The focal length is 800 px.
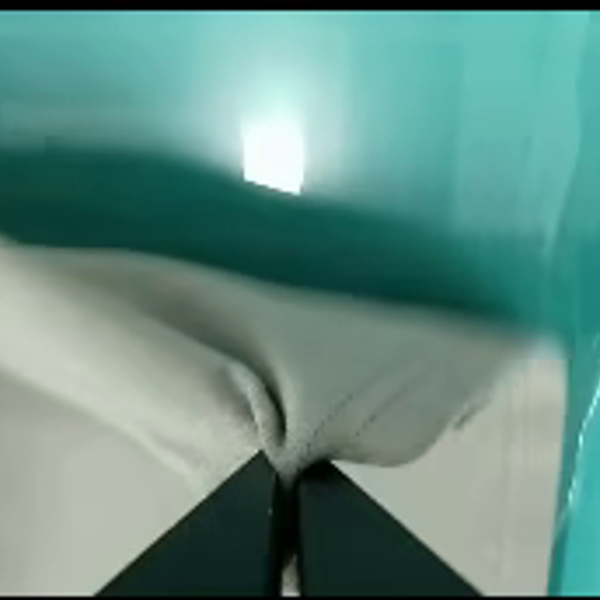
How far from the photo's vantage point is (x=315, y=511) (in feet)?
0.440

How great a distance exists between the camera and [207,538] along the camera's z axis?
0.387 feet

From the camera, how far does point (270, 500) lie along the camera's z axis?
13.4cm

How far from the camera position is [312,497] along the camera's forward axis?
138 millimetres

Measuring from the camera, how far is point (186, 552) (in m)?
0.113

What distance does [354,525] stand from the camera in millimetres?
126

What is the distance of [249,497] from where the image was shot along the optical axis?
0.135 meters

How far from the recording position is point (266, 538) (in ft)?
0.395
